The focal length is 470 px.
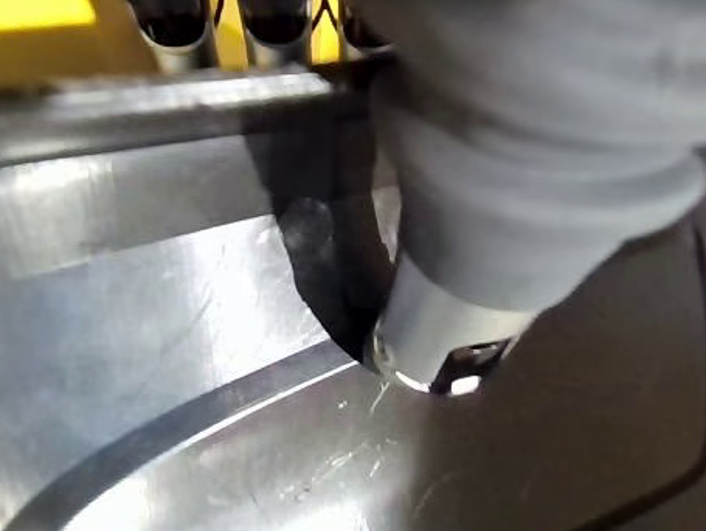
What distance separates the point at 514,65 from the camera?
0.046m

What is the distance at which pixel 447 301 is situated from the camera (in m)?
0.072

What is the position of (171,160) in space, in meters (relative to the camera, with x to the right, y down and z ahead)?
(-0.033, -0.019, 0.085)

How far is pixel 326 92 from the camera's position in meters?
0.085

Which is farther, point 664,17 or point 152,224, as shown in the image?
point 152,224

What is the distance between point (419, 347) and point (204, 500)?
0.204 feet

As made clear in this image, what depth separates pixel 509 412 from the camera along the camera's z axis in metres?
0.139

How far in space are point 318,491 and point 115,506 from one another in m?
0.045

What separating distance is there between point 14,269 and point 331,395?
0.227ft

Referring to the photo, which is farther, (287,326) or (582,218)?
(287,326)

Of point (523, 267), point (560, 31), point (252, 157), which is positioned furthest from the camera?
point (252, 157)

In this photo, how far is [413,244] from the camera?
0.228 ft

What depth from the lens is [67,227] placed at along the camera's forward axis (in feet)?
0.275

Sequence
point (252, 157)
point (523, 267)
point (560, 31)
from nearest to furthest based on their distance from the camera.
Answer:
point (560, 31), point (523, 267), point (252, 157)

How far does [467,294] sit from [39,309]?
0.257ft

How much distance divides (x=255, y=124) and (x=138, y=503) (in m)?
0.082

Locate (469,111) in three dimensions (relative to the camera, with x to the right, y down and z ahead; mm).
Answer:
(13, -17, 52)

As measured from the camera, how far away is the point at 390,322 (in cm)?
8.9

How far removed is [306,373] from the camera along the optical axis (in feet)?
0.356

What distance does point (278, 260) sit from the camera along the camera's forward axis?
0.333 feet

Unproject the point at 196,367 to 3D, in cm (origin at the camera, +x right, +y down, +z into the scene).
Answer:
(-3.3, 2.1, 10.0)

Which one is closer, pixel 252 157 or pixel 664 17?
pixel 664 17

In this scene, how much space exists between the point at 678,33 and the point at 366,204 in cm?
6.2
